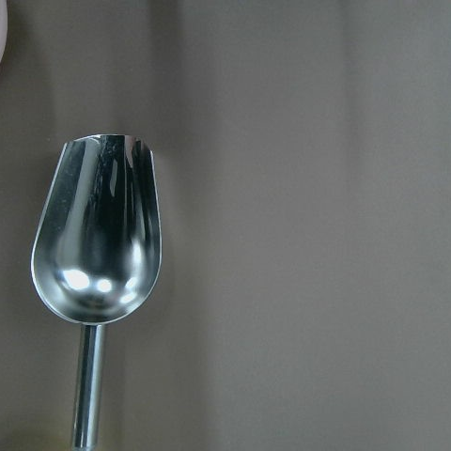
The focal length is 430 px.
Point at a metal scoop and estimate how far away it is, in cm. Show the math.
Pixel: (97, 246)
Endpoints: (32, 275), (142, 303)
Size in pixels = sqrt((142 - 32)**2 + (303 - 275)**2) = 114 px
True size ~ 8.6 cm
Depth = focal length * true size / size in pixels = 430 * 8.6 / 114 = 32.4 cm
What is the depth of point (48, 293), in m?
0.329
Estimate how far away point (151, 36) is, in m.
0.351
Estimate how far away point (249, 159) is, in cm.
35.8
